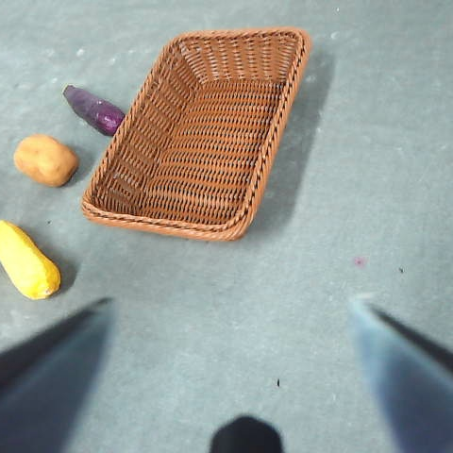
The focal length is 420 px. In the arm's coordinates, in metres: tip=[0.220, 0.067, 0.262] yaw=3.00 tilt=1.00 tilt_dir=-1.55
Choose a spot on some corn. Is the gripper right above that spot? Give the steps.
Corn: at (25, 260)
Spot straight below the gripper: (314, 438)
Error right in the image ≈ -0.284 m
Error up in the image ≈ 0.172 m
Image right, in the arm's axes = (cos(yaw), sin(yaw)) = (cos(3.00), sin(3.00)) = (-0.990, 0.141)
Image up, in the arm's axes = (-sin(yaw), cos(yaw)) = (-0.141, -0.990)
Move = error right × image right + error up × image up = -0.284 × (-0.990, 0.141) + 0.172 × (-0.141, -0.990) = (0.257, -0.210) m
New position = tip + move = (0.220, 0.067) + (0.257, -0.210) = (0.477, -0.143) m
Length of the move = √(0.257² + (-0.210)²) = 0.332 m
Lined up (within 0.02 m)? 0.332 ≥ 0.02, so no
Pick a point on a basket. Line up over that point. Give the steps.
Basket: at (201, 132)
Spot straight below the gripper: (314, 438)
Error right in the image ≈ -0.106 m
Error up in the image ≈ 0.338 m
Image right, in the arm's axes = (cos(yaw), sin(yaw)) = (cos(3.00), sin(3.00)) = (-0.990, 0.141)
Image up, in the arm's axes = (-sin(yaw), cos(yaw)) = (-0.141, -0.990)
Move = error right × image right + error up × image up = -0.106 × (-0.990, 0.141) + 0.338 × (-0.141, -0.990) = (0.057, -0.350) m
New position = tip + move = (0.220, 0.067) + (0.057, -0.350) = (0.277, -0.283) m
Length of the move = √(0.057² + (-0.350)²) = 0.355 m
Lined up already (within 0.02 m)? 0.355 ≥ 0.02, so no
